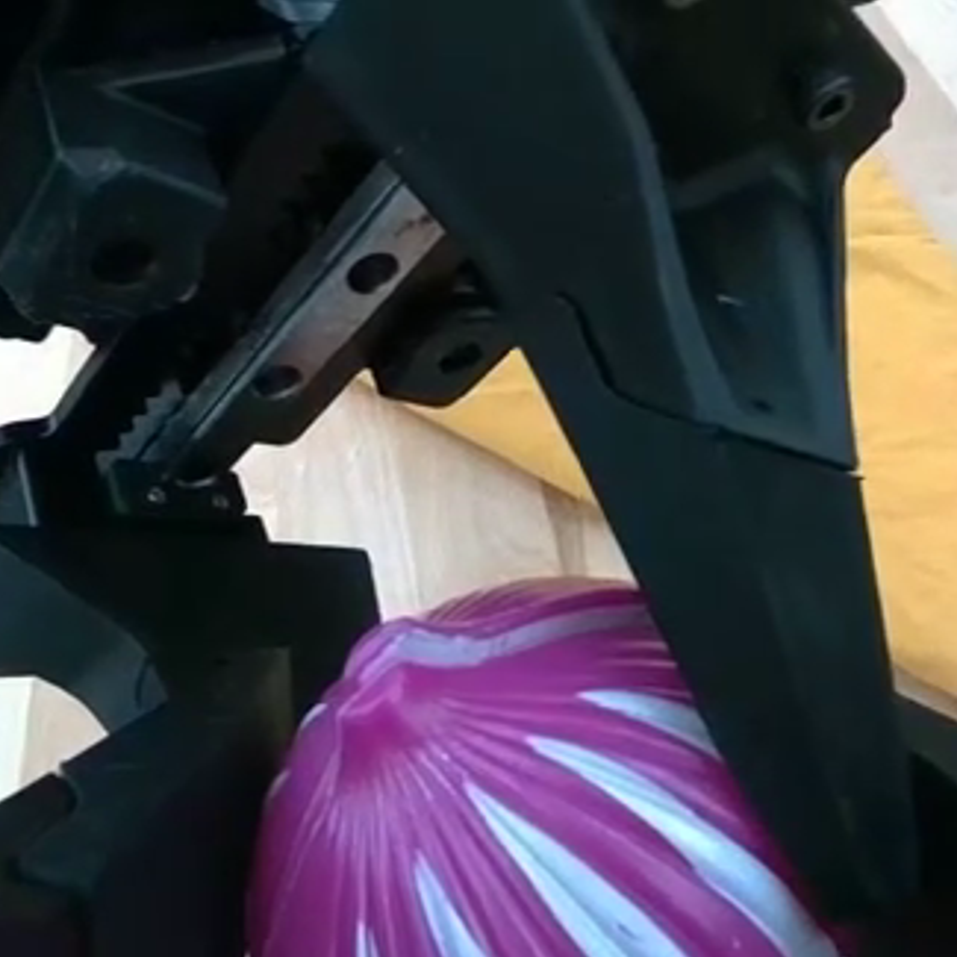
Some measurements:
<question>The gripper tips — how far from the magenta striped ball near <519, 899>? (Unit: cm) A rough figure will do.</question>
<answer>About 4 centimetres from the magenta striped ball near <519, 899>.</answer>
